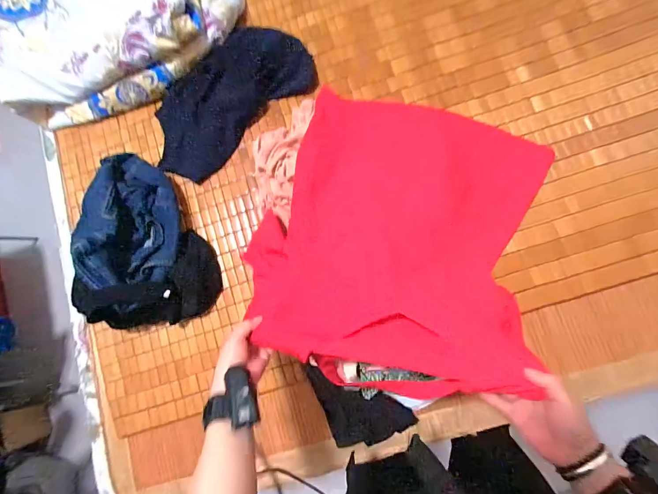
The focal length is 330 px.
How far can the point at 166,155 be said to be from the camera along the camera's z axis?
28.08 inches

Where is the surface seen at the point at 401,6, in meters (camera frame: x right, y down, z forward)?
(0.151, -0.500, 0.688)

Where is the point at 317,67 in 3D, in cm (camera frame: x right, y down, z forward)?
(-2.4, -38.3, 70.5)

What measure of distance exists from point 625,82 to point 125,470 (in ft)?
3.976

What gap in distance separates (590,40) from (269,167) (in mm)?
671

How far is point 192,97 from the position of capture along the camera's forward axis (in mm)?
695

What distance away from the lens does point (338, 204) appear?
59.0 centimetres

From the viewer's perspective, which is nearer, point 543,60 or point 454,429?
point 454,429

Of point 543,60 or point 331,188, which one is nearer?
point 331,188

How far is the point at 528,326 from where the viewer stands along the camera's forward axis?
593mm

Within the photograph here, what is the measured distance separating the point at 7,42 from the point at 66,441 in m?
1.254

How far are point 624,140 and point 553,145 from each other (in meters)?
0.122

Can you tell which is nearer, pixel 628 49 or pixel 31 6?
pixel 628 49

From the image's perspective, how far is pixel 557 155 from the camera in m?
0.623

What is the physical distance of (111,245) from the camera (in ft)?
1.962

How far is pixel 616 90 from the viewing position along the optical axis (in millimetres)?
627

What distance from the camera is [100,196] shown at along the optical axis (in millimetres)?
621

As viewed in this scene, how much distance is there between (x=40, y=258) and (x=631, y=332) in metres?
2.032

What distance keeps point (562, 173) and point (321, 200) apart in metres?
0.459

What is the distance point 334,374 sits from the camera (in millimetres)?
520

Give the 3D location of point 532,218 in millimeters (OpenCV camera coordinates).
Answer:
(377, -54, 613)
